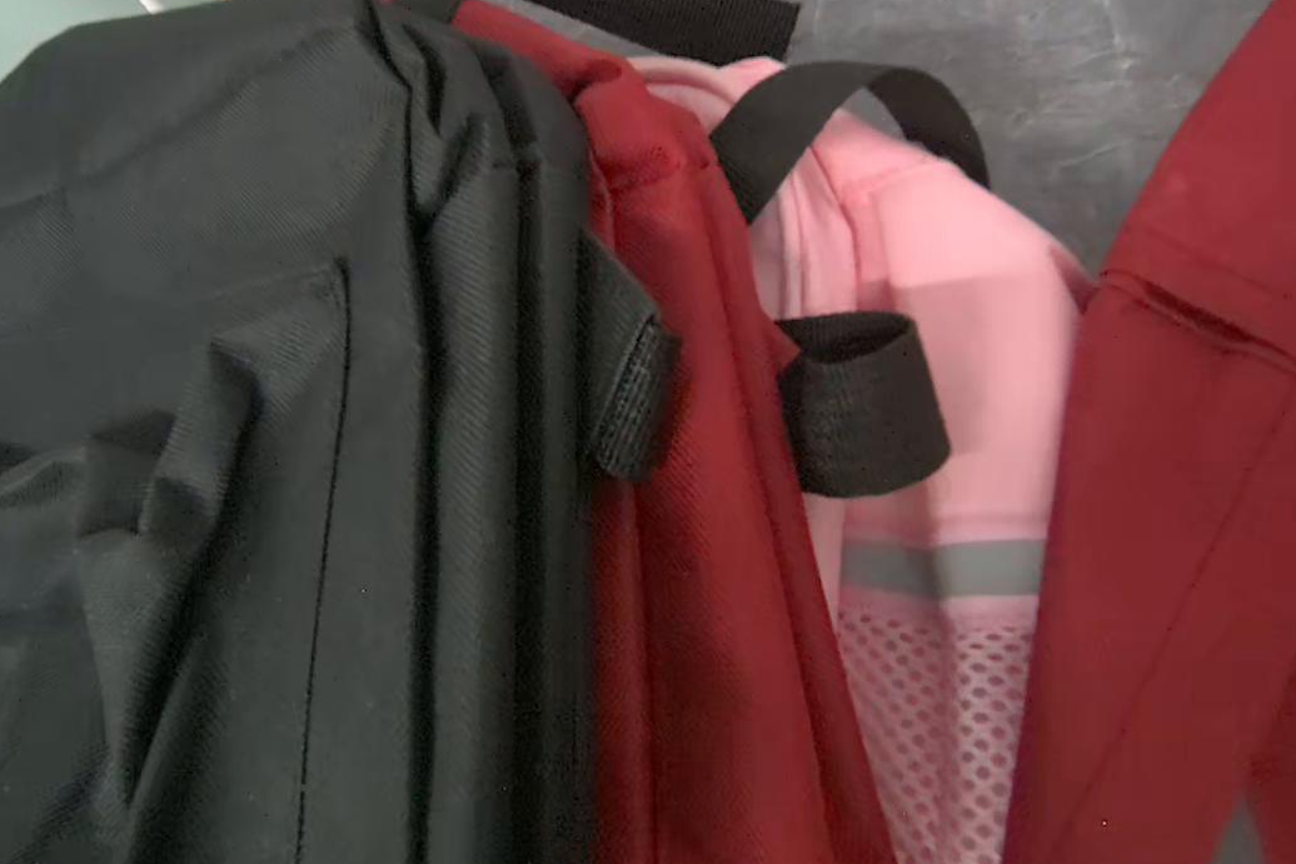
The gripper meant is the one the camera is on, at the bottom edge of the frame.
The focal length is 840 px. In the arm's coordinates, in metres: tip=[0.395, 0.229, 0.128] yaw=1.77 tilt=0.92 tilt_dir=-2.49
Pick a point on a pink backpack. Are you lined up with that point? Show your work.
Pink backpack: pixel (877, 228)
Spot straight below the gripper: (759, 807)
Gap right in the image ≈ 0.019 m
Gap up in the image ≈ 0.110 m
Image right, in the arm's axes = (cos(yaw), sin(yaw)) = (cos(1.77), sin(1.77)) = (-0.198, 0.980)
Image up, in the arm's axes = (-sin(yaw), cos(yaw)) = (-0.980, -0.198)
Move = gap right × image right + gap up × image up = 0.019 × (-0.198, 0.980) + 0.110 × (-0.980, -0.198) = (-0.112, -0.003) m
Goal = tip + move = (0.395, 0.229) + (-0.112, -0.003) = (0.283, 0.226) m
Length of the move = √((-0.112)² + (-0.003)²) = 0.112 m
Lined up (within 0.02 m)? 0.112 ≥ 0.02, so no
